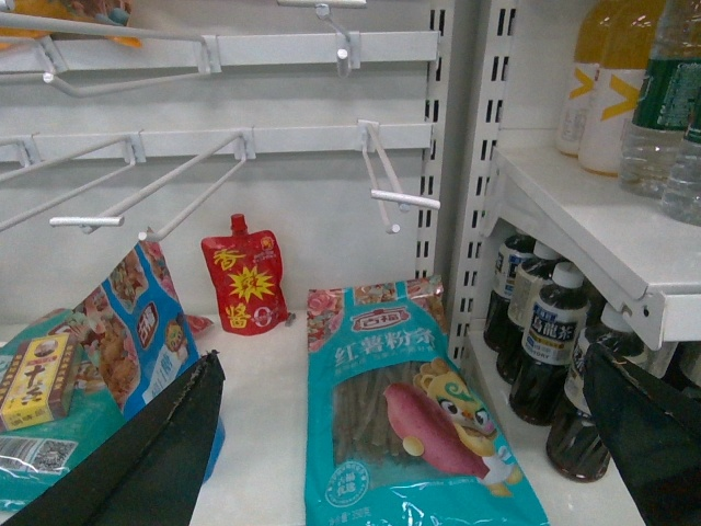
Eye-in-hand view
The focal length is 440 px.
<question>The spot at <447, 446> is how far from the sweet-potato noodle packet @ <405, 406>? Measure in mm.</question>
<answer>approx 57 mm</answer>
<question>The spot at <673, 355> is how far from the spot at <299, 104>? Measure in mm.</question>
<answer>approx 520 mm</answer>
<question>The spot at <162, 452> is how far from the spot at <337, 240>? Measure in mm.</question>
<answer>approx 564 mm</answer>
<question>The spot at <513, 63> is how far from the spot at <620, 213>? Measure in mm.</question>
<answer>approx 255 mm</answer>
